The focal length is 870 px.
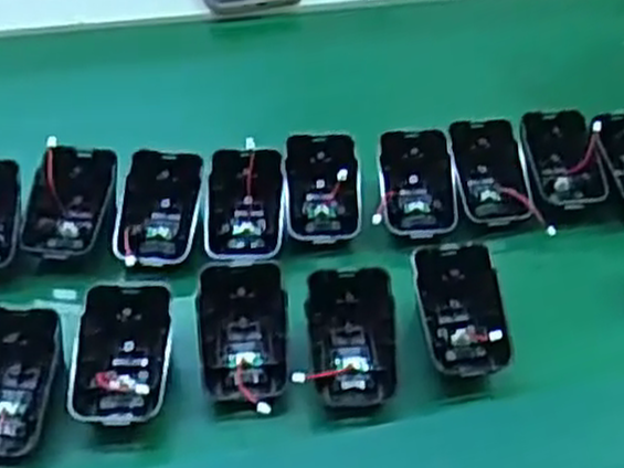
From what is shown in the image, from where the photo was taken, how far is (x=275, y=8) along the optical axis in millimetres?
718

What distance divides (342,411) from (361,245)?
0.387 ft

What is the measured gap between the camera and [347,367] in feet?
1.439

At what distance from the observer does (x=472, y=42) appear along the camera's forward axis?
0.715m

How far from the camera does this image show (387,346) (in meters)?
0.437

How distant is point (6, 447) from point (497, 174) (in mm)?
322

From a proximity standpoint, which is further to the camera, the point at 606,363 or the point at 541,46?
the point at 541,46

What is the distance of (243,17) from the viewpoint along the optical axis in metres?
0.716

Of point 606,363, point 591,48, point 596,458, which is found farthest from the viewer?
point 591,48

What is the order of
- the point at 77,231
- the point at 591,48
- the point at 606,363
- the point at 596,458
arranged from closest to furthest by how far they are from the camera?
the point at 596,458
the point at 606,363
the point at 77,231
the point at 591,48

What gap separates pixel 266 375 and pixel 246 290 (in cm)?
4.4

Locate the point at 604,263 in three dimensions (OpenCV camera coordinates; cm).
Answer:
(17.7, 1.8, 51.9)

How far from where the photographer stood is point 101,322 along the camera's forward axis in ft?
1.430

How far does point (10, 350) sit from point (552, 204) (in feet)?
1.042

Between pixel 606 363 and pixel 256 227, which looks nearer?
pixel 606 363

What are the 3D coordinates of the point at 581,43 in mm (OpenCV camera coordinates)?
(221, -156, 705)

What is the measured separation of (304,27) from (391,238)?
0.272 m

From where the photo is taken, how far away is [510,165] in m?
0.542

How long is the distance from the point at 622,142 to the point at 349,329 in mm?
241

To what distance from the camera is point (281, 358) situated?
1.455 feet

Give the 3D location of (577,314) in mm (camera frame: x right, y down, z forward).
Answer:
(154, 47, 500)

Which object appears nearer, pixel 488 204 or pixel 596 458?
pixel 596 458

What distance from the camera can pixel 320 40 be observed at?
0.726 meters
